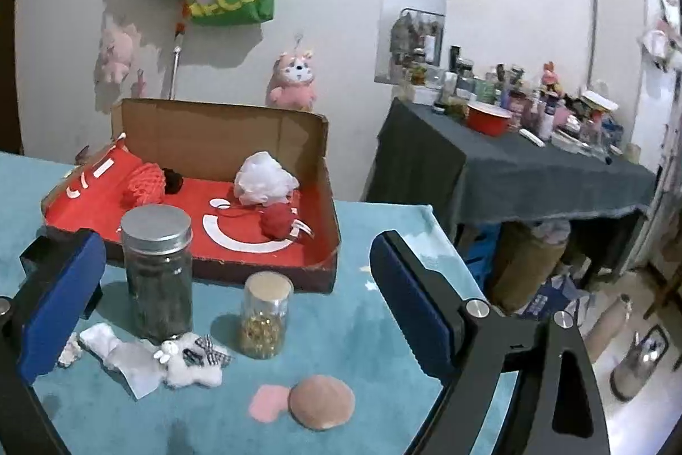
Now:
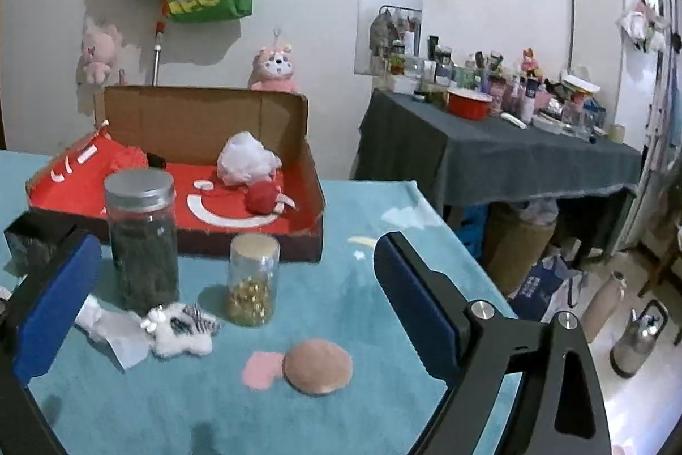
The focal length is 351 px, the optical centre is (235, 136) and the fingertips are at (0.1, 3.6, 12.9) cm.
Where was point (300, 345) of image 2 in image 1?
[306, 381]
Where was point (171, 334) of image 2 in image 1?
[182, 366]
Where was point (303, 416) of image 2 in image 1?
[303, 448]
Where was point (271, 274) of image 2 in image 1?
[283, 313]
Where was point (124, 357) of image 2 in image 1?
[137, 387]
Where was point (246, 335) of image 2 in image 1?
[255, 368]
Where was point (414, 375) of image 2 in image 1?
[411, 412]
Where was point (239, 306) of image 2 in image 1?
[251, 339]
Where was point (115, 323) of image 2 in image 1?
[129, 354]
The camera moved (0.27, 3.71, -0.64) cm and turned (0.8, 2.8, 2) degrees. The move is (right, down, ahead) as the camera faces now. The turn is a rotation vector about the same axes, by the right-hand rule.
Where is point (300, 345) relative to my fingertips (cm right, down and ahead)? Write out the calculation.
Same point in image 1: (306, 381)
Lens distortion: too large to triangulate
Depth by eye ≈ 24.1 cm
Right of the camera ≈ 5.2 cm
Down from the camera ≈ 16.7 cm
Offset = (right, down, depth) - fingertips = (5.2, 16.7, 24.1) - (0.1, 3.6, 12.9) = (5.1, 13.1, 11.2) cm
Between the fingers? no
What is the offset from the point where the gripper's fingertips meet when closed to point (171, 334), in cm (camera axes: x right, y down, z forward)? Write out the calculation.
Same point in image 1: (182, 366)
Lens distortion: too large to triangulate
Depth by eye ≈ 24.4 cm
Right of the camera ≈ -5.1 cm
Down from the camera ≈ 15.9 cm
Offset = (right, down, depth) - fingertips = (-5.1, 15.9, 24.4) - (0.1, 3.6, 12.9) = (-5.2, 12.3, 11.5) cm
Between the fingers? no
